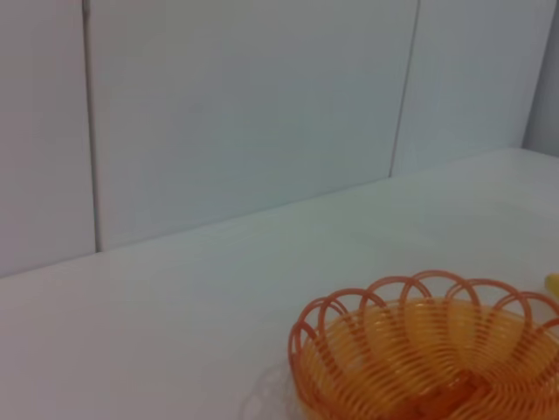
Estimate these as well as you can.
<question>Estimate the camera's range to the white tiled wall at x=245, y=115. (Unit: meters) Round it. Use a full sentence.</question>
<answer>In camera coordinates, the white tiled wall at x=245, y=115 has a depth of 0.48 meters.</answer>
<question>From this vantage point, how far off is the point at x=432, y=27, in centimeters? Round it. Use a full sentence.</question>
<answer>In camera coordinates, the point at x=432, y=27 has a depth of 62 centimeters.</answer>
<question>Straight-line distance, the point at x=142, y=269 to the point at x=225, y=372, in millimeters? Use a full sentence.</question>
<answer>distance from the point at x=142, y=269 to the point at x=225, y=372 is roughly 137 millimeters</answer>
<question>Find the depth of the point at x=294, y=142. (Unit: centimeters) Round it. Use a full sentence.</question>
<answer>The depth of the point at x=294, y=142 is 54 centimeters.</answer>
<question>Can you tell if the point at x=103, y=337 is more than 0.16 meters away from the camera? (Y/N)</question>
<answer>Y.</answer>
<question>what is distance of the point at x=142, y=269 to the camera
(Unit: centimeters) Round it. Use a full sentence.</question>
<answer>The camera sees the point at x=142, y=269 at a depth of 41 centimeters.</answer>
